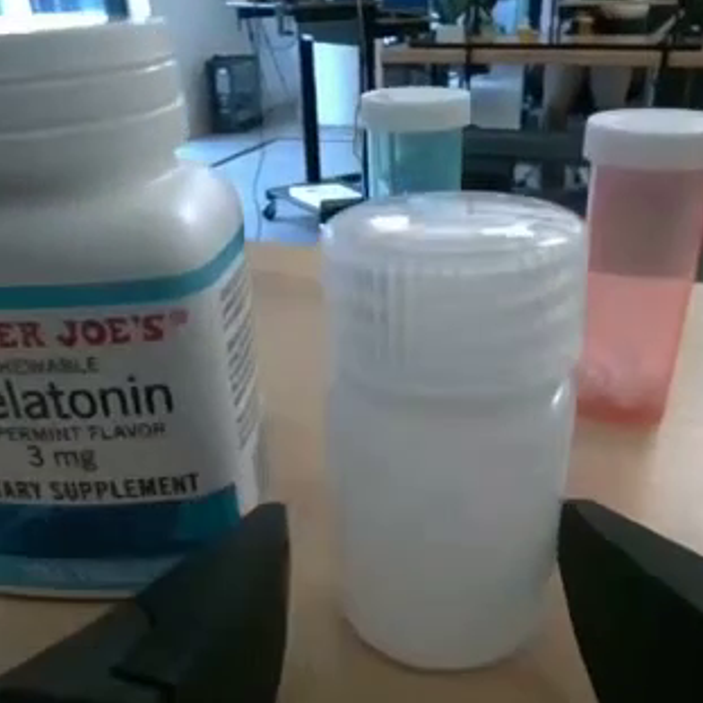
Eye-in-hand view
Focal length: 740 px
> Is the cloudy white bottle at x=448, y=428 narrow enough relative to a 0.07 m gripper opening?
yep
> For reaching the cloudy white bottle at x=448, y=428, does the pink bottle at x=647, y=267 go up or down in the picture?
down
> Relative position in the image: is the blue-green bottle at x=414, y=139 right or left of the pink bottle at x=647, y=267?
left
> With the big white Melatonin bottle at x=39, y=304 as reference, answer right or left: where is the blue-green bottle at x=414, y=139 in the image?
right
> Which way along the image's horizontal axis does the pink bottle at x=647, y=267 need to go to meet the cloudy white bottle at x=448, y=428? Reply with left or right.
left
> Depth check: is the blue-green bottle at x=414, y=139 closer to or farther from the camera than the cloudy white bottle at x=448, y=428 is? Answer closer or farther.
farther
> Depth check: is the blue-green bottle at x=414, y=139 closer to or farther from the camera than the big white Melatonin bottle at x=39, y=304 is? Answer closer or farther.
farther
